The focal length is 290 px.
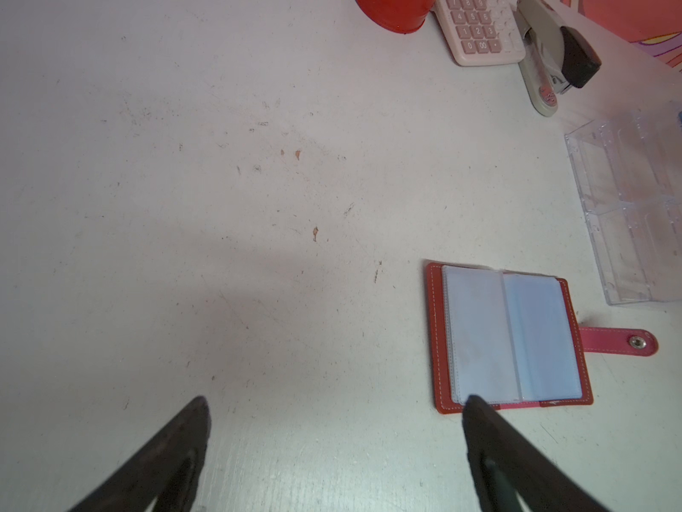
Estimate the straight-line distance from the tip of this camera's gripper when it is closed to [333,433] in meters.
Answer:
0.11

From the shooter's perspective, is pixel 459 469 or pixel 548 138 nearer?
pixel 459 469

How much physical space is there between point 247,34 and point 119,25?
0.09 metres

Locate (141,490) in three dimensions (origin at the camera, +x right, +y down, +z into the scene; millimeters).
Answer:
(-44, 48, 63)

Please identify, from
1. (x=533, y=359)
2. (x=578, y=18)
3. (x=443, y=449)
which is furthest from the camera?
(x=578, y=18)

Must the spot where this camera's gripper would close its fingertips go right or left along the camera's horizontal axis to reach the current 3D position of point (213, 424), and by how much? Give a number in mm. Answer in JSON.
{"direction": "left", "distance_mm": 72}

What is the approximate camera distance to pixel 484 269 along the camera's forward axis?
10.31 inches

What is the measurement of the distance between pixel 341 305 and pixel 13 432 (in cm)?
18.2

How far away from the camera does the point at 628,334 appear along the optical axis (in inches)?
10.20

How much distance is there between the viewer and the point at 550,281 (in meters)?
0.27

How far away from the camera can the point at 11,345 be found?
0.478 feet

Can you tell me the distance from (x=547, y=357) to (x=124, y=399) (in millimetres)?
308

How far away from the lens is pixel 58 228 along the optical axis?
165 mm

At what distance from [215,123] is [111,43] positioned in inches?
3.55

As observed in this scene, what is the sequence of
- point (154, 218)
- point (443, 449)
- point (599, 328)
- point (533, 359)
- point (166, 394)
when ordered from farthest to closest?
point (599, 328)
point (533, 359)
point (443, 449)
point (154, 218)
point (166, 394)

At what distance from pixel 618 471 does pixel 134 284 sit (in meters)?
0.40

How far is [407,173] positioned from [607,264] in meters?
0.25

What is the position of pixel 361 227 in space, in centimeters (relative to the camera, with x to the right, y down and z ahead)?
(1.7, -2.2, 23.1)

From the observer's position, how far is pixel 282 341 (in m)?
0.19

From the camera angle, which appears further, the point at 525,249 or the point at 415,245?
the point at 525,249

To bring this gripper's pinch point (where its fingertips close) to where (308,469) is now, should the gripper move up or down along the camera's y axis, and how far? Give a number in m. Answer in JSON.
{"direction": "down", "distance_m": 0.072}

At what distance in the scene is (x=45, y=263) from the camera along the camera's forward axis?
159mm

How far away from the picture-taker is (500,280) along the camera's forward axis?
0.25 m

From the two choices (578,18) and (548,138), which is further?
(578,18)

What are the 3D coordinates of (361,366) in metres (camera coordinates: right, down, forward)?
(0.014, 0.072, 0.201)

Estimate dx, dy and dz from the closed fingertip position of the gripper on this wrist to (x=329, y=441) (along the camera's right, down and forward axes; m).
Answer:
(-0.005, 0.060, 0.088)

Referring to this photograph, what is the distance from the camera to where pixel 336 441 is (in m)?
0.18
